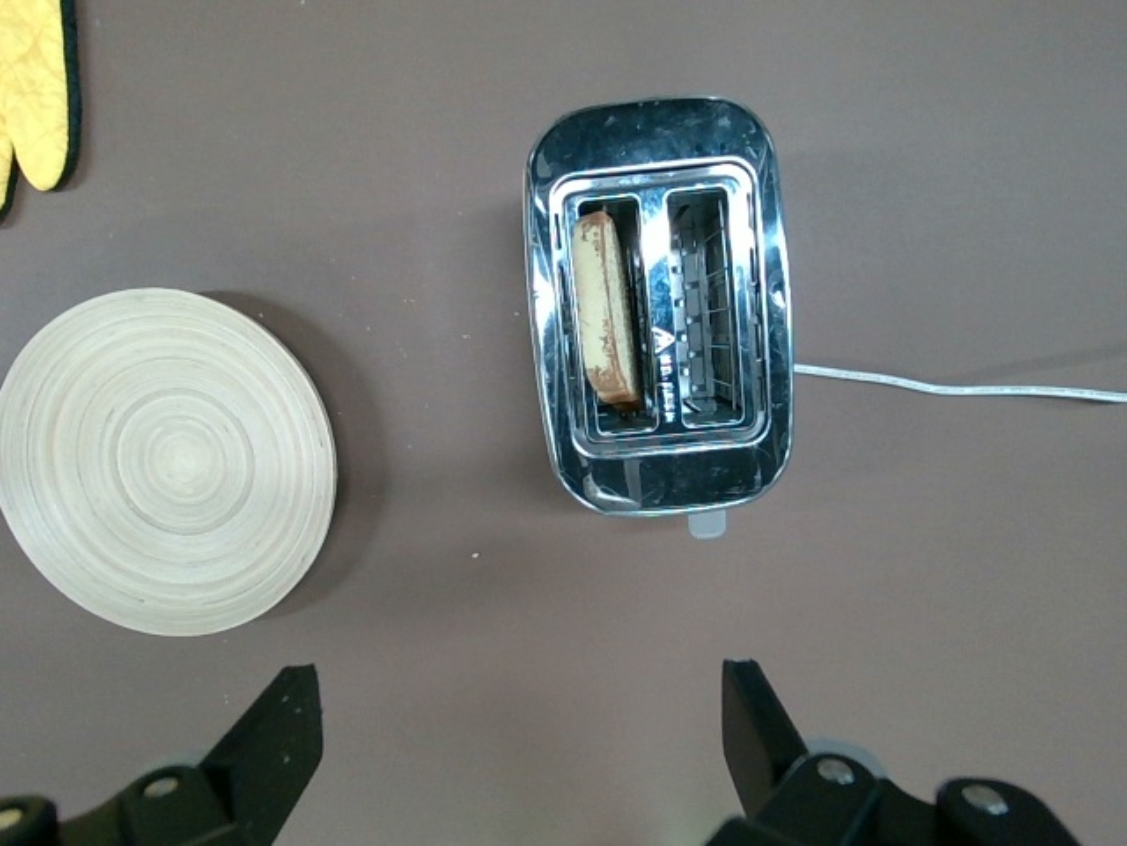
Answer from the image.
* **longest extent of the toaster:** 0.242 m.
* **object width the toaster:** 0.153 m.
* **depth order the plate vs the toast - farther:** The plate.
